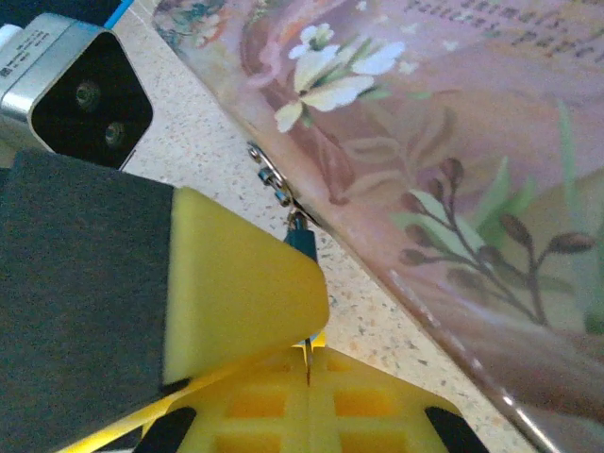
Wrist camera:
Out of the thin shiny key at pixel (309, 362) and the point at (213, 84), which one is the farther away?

The point at (213, 84)

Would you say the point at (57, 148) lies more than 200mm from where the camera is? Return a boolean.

False

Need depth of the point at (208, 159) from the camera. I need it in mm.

246mm

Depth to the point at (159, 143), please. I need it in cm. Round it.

29cm

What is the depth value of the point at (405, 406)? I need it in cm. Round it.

6cm

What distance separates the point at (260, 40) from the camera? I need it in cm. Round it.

11cm

